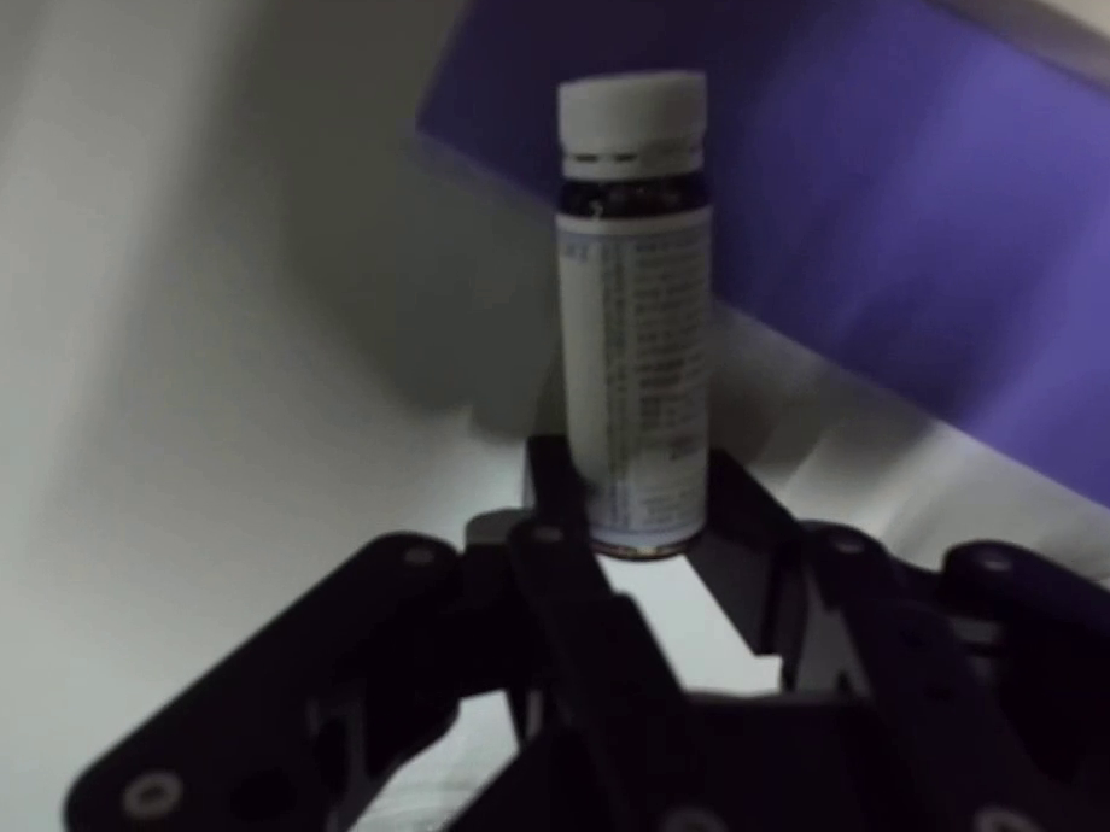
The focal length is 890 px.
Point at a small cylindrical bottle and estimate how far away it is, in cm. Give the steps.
Location: (636, 361)
Opposite edges: (633, 74), (633, 558)
Size in pixels = 558 - 74 = 484 px
Actual size ≈ 7.8 cm
Depth = focal length × actual size / size in pixels = 890 × 7.8 / 484 = 14.3 cm
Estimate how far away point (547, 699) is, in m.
0.098
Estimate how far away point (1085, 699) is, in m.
0.106
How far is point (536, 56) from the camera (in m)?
0.147
